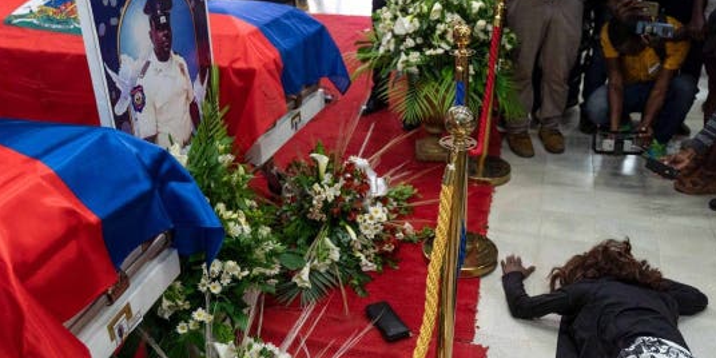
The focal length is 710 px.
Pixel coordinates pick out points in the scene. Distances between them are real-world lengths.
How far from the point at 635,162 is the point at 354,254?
92.1 inches

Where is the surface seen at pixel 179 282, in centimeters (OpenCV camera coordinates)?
(-61, 35, 242)

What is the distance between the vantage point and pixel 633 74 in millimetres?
4573

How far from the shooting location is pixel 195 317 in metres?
2.21

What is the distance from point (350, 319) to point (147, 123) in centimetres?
122

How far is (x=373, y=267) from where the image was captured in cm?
339

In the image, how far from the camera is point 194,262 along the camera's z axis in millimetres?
2478

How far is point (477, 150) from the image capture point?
3.28 meters

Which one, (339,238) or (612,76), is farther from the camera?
(612,76)

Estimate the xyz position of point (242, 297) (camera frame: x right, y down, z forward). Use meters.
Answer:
(-0.45, 0.46, 2.77)

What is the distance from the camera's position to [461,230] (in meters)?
2.38

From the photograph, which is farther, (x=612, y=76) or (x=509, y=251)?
(x=612, y=76)

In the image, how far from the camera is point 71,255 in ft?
5.81

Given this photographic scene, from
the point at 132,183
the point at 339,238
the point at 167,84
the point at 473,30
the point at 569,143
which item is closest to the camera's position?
the point at 132,183

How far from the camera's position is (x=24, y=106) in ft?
11.6

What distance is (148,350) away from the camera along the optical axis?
2413 mm

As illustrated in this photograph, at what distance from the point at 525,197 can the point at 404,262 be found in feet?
3.63

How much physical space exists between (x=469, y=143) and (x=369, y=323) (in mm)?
1206

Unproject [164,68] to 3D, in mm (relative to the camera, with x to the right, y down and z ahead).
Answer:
(-696, -397, 2556)

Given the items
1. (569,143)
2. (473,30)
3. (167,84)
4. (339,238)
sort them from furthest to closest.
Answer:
(569,143) > (473,30) > (339,238) > (167,84)

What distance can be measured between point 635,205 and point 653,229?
30 cm

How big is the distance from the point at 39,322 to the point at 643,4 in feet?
13.2

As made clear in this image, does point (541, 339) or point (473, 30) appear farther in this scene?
point (473, 30)
